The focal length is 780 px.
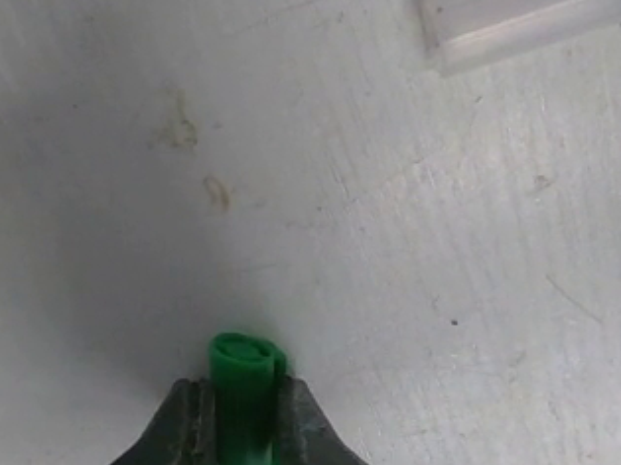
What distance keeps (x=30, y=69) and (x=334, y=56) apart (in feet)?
0.157

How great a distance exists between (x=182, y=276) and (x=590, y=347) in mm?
78

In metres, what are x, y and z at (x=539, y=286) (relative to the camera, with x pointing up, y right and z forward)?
(-0.010, 0.041, 0.143)

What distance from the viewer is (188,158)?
0.129m

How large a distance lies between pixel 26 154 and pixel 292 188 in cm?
4.5

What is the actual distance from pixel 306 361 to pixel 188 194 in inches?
1.57

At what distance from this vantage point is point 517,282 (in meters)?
0.143

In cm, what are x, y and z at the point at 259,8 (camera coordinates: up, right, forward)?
(3.4, -0.8, 12.0)

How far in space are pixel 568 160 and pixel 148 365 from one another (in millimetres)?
83

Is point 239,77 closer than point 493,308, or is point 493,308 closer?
point 239,77

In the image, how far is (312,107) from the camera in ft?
0.417

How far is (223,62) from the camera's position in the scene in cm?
12.3

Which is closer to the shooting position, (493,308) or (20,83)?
(20,83)

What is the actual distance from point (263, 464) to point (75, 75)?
78 mm

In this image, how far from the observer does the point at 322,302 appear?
5.57 inches

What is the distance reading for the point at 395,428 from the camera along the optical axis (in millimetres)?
154

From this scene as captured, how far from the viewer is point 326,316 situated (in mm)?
143

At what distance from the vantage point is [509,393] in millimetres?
153

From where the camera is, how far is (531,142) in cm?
13.2

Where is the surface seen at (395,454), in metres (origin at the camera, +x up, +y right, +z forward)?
(-0.046, 0.017, 0.157)
